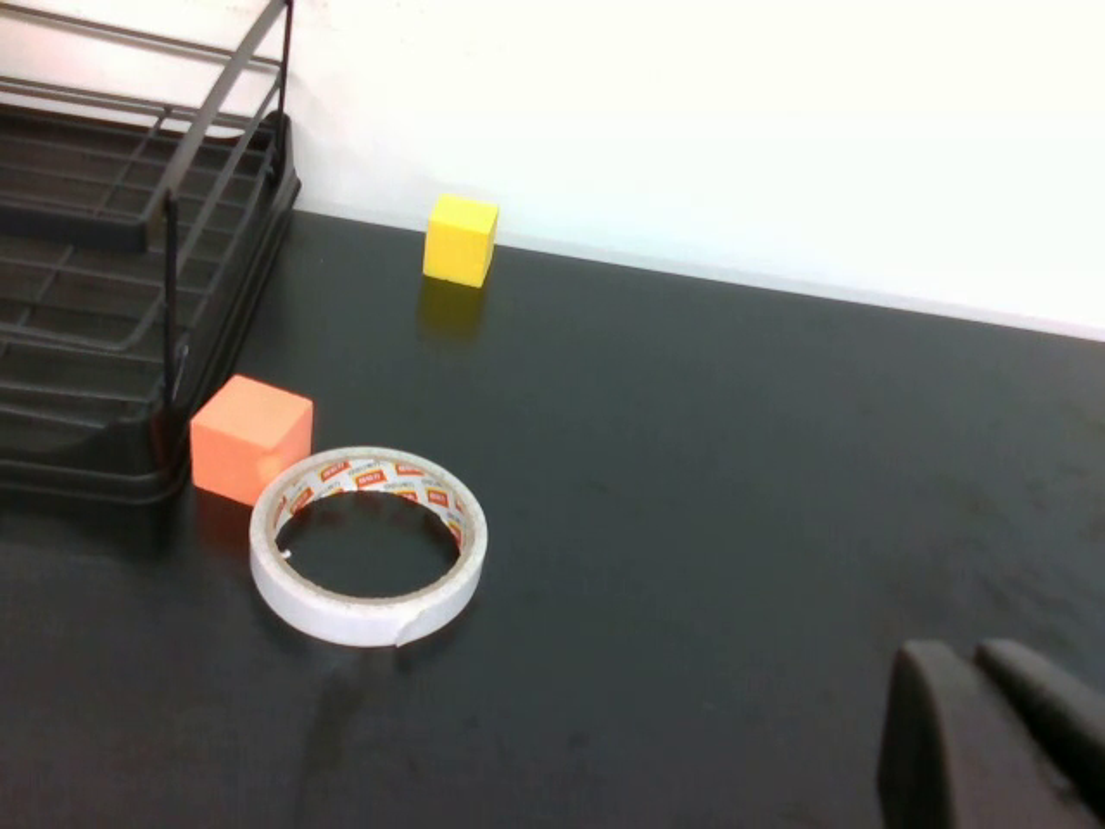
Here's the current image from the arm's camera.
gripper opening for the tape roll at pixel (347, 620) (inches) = 3.6
